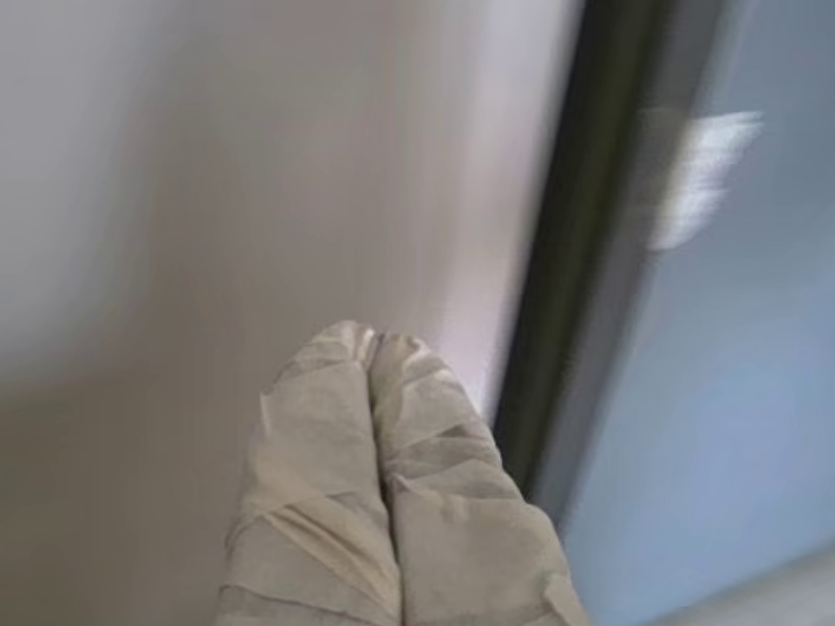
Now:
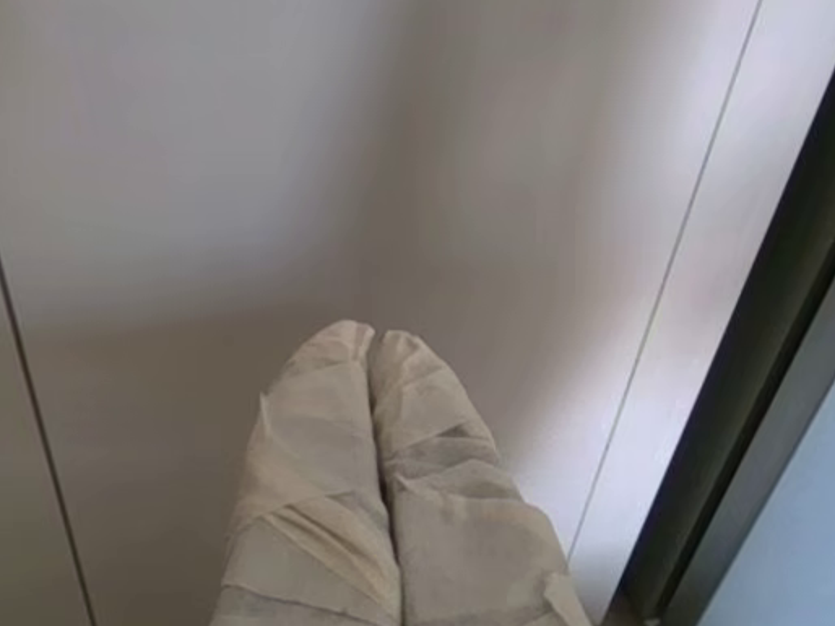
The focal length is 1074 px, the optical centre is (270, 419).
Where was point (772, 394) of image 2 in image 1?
[558, 395]
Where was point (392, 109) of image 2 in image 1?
[119, 186]
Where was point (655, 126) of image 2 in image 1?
[395, 161]
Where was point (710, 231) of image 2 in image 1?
[470, 252]
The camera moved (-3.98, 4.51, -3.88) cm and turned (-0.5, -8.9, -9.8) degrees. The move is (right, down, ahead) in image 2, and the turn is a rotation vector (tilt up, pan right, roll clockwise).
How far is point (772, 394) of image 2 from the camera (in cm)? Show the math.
In image 1: (558, 395)
Lens distortion: small
Corrected for the turn = (558, 395) rotated by (0.5, 8.9, 9.8) degrees = (746, 451)
Shift in y = 451 - 394 = 57 px
Pixels from centre = 451 - 419 = 32 px
Depth = (focal length * move down - pixels from centre * move ahead) / shift = (1074 * 4.51 - 32 * (-3.88)) / 57 = (4843.74 - (-124.16)) / 57 = 4967.9 / 57 = 87.2 cm
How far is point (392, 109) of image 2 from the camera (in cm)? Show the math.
In image 1: (119, 186)
Lens distortion: small
Corrected for the turn = (119, 186) rotated by (0.5, 8.9, 9.8) degrees = (328, 170)
Shift in x = 328 - 392 = -64 px
Pixels from centre = 328 - 270 = 58 px
Depth = (focal length * move right - pixels from centre * move ahead) / shift = (1074 * (-3.98) - 58 * (-3.88)) / (-64) = (-4274.52 - (-225.04)) / (-64) = -4049.48 / (-64) = 63.3 cm
